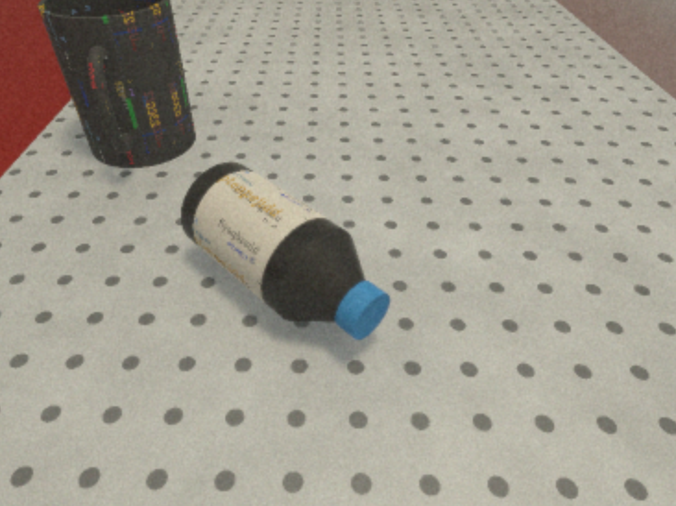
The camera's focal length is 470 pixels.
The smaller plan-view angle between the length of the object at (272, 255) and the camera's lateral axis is 44 deg.
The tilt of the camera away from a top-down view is 47 deg.
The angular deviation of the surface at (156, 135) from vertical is 0 deg.
